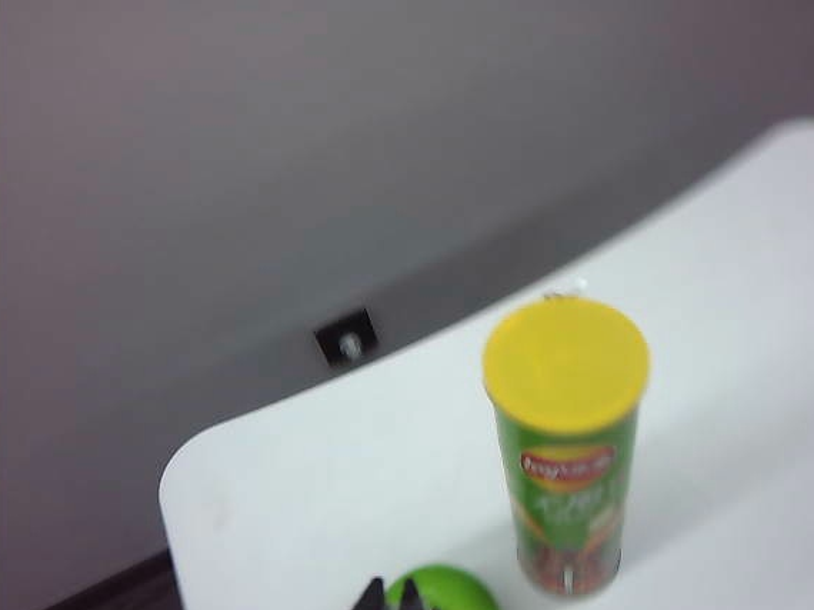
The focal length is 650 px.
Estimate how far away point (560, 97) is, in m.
0.902
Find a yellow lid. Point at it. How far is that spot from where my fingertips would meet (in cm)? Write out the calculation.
Where the fingertips would meet: at (389, 604), depth ~ 9.5 cm
Yellow lid: at (566, 357), depth ~ 28.3 cm
Ahead = object depth - fingertip depth = 28.3 - 9.5 = 18.8 cm
Right of the fingertips ~ 5.9 cm
Down from the fingertips ~ -3.2 cm
Straight-line distance = sqrt(ahead**2 + right**2 + down**2) = sqrt(18.8**2 + 5.9**2 + (-3.2)**2) = 20.0 cm
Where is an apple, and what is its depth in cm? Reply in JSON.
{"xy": [461, 607], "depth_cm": 35.9}
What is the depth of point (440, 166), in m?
0.891
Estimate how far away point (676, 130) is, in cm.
103.5
